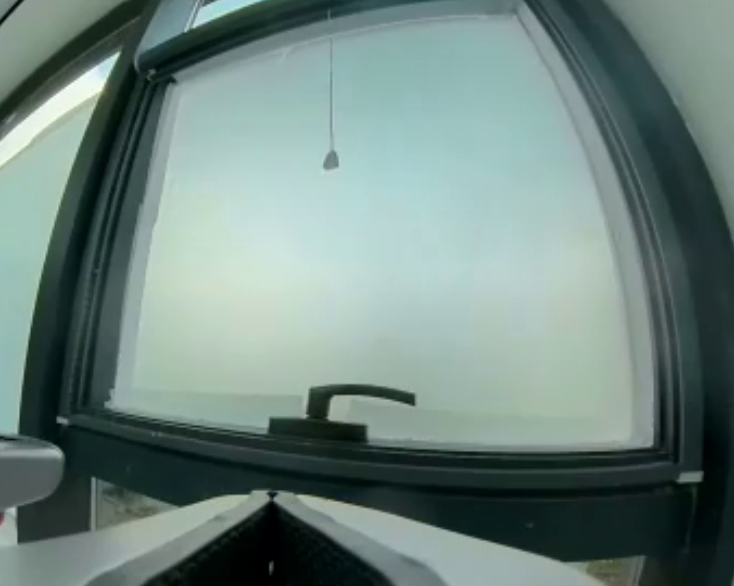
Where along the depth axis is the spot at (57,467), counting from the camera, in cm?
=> The camera is 7.5 cm from the spot at (57,467).
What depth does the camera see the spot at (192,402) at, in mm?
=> Close to 405 mm.
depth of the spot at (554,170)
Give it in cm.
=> Its depth is about 45.6 cm.
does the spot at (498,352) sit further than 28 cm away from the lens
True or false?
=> true
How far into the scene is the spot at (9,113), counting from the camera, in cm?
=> Roughly 97.9 cm.
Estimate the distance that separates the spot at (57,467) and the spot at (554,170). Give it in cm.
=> About 59.1 cm.
